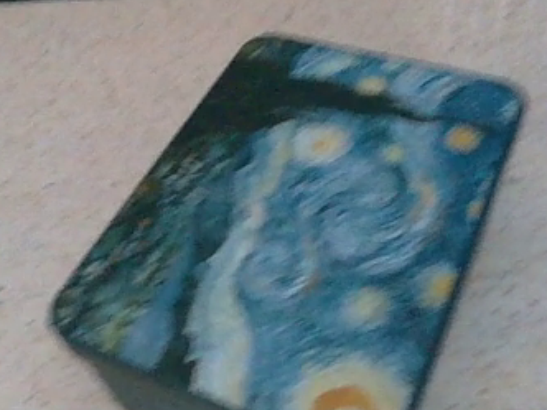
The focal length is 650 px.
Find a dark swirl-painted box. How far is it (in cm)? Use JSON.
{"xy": [272, 279], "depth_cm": 22.2}
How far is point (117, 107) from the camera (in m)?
0.399
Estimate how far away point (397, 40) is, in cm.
40.6
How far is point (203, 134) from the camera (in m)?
0.269
